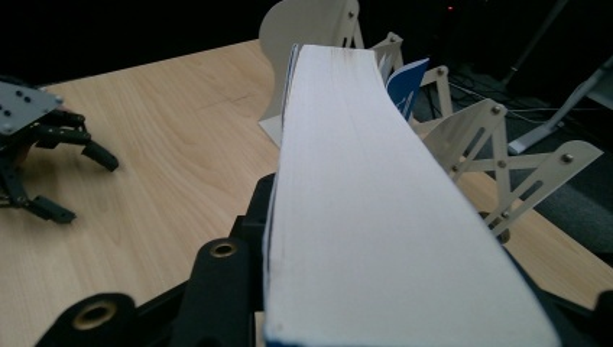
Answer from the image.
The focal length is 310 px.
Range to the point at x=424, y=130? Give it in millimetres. 409
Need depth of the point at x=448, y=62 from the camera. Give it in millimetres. 1695
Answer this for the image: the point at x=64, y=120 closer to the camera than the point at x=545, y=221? Yes.
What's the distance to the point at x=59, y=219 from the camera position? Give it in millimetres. 318
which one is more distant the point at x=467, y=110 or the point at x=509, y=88 point at x=509, y=88
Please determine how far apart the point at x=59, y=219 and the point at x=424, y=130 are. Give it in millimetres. 429
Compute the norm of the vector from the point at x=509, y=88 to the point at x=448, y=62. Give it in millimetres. 488
